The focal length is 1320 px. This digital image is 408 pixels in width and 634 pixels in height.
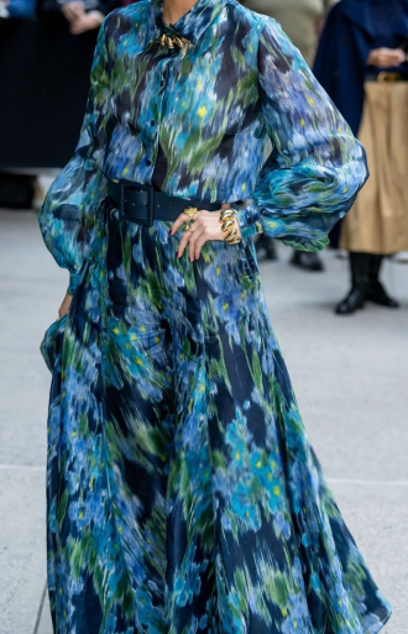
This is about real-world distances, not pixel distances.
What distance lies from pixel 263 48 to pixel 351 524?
2.11m

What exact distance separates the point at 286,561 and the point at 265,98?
1.07 m

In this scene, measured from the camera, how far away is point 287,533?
3098 mm

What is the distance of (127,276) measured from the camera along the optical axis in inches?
121

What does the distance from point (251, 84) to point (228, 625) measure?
4.02 feet

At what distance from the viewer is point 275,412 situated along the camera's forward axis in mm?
3114

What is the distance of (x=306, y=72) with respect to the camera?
296 centimetres

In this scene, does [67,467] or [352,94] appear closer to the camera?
[67,467]

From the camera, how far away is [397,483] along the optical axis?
4.94m

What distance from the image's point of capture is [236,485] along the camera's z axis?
3.02 metres

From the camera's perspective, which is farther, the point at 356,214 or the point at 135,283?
the point at 356,214

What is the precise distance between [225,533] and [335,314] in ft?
14.8

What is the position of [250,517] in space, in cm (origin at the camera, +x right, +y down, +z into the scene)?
(11, 46, 303)

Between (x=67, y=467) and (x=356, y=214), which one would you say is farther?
(x=356, y=214)

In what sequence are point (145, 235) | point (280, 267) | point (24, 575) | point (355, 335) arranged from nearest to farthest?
point (145, 235)
point (24, 575)
point (355, 335)
point (280, 267)

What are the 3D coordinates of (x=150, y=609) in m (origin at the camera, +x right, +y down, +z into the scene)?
(-0.13, 0.70, 3.17)

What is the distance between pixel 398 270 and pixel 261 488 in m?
5.88

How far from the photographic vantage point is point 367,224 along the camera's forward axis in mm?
7445

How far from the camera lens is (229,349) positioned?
304 centimetres

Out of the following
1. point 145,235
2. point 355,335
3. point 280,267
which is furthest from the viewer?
point 280,267

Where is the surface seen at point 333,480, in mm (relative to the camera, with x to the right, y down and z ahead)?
(485, 613, 4966)

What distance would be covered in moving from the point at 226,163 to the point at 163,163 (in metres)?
0.14

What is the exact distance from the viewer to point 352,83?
288 inches
